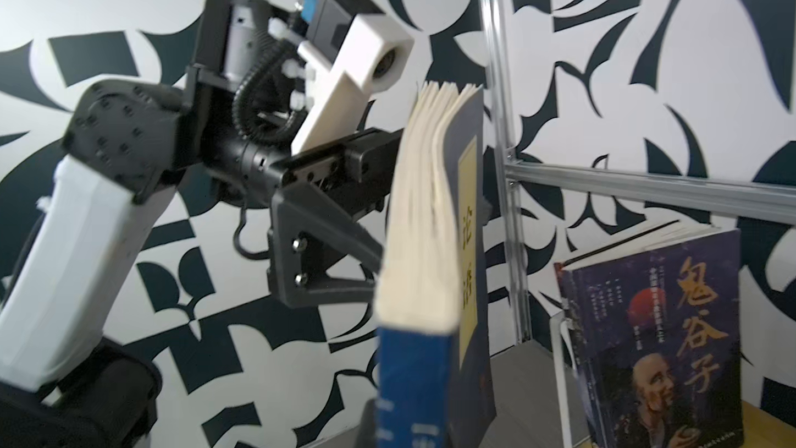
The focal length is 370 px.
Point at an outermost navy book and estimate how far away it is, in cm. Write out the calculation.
Pixel: (650, 291)
Edge pixels: (577, 374), (739, 341)
Size in pixels = sqrt((739 - 577)^2 + (374 - 341)^2) = 165 px
Real size: about 15.3 cm
Depth = focal length * real size / size in pixels = 370 * 15.3 / 165 = 34.3 cm
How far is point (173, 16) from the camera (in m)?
0.572
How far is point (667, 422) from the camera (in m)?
0.340
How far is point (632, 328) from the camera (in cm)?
32.7
